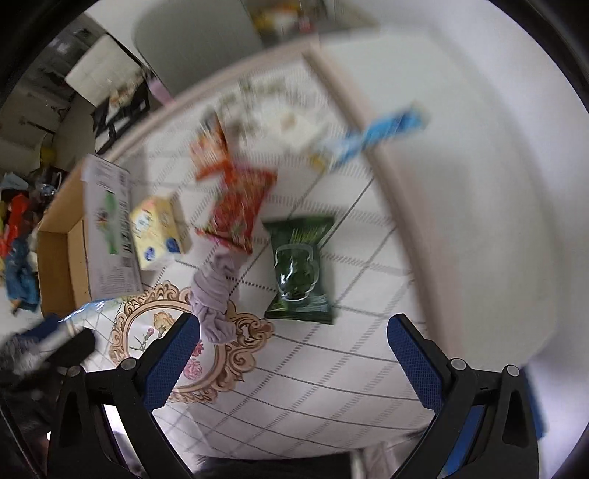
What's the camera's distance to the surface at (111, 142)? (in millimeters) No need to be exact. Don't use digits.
Eight hundred three millimetres.
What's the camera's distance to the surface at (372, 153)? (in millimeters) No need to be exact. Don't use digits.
Two hundred seventy-seven millimetres.
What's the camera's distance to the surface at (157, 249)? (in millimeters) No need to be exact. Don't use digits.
Two hundred seventy-four millimetres.
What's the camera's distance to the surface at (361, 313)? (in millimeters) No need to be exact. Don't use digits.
Two hundred seventy millimetres.
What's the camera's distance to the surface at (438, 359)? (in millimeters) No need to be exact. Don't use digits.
Seventy millimetres.
